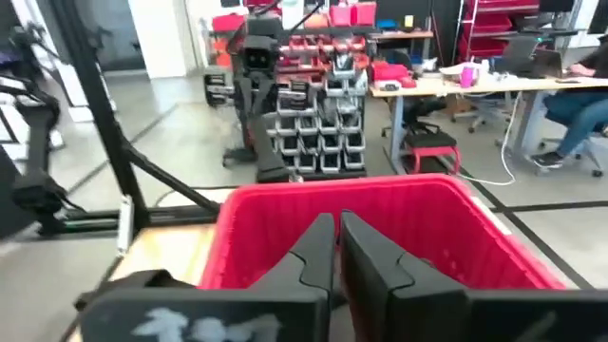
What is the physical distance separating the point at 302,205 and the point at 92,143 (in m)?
3.760

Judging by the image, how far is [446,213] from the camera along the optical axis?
57.5 cm

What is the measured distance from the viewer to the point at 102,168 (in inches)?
115.36

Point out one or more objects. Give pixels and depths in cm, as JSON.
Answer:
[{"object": "seated person", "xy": [579, 104], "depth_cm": 227.2}]

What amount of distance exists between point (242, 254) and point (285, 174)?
266 millimetres

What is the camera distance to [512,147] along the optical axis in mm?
2891

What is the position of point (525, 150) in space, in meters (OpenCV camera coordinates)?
(2.024, -0.203, 2.787)

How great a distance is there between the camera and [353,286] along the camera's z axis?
85mm

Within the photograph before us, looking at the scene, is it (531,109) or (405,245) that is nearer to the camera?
(405,245)

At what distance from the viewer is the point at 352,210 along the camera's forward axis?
1.987 ft

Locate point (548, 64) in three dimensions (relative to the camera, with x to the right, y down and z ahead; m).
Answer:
(1.901, -0.848, 2.369)

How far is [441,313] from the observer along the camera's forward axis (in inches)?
1.66

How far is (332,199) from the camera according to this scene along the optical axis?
59.3cm

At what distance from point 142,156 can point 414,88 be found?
6.420 feet

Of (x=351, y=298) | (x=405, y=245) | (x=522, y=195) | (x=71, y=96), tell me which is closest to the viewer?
(x=351, y=298)

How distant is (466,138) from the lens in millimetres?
3234

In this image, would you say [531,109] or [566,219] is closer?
[566,219]

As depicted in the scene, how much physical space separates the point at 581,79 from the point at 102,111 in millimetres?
2936
